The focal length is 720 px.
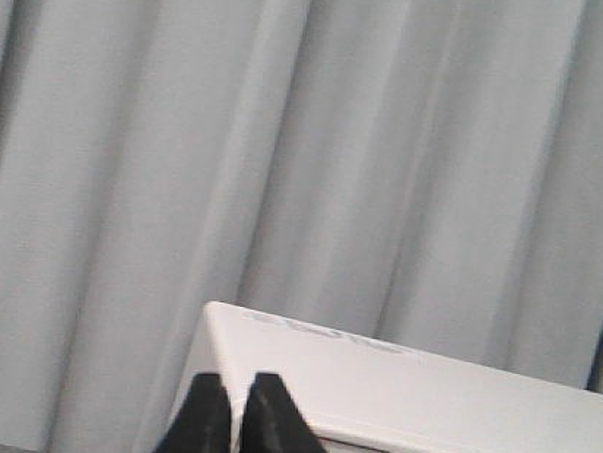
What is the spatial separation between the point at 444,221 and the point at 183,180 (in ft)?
0.844

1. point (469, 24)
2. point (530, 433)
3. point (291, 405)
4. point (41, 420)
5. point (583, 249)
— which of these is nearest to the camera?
point (291, 405)

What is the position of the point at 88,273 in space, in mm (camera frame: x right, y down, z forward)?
(-202, 45, 669)

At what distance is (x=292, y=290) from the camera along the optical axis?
2.312 feet

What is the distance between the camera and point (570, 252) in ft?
2.521

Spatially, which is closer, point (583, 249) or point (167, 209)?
point (167, 209)

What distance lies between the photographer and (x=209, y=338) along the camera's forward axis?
1.614ft

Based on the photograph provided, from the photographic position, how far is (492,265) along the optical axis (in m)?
0.708

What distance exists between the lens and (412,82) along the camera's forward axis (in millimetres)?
702

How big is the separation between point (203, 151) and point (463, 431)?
13.85 inches

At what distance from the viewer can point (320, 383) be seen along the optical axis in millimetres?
441

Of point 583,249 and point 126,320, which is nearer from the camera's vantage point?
point 126,320

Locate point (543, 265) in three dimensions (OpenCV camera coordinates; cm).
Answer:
(24.7, 4.0, 76.8)

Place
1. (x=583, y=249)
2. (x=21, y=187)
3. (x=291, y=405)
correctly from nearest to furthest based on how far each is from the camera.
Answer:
(x=291, y=405)
(x=21, y=187)
(x=583, y=249)

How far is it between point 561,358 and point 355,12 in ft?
1.369

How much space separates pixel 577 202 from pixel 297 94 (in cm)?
30.8

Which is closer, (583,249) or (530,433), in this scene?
(530,433)

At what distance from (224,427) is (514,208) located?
2.118 ft

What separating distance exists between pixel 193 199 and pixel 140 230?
0.058 m

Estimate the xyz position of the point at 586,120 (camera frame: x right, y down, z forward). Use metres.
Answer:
(0.281, -0.105, 0.746)

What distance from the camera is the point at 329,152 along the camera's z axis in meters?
0.698

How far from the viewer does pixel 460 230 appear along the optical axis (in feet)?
2.338

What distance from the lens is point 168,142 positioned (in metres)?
0.665
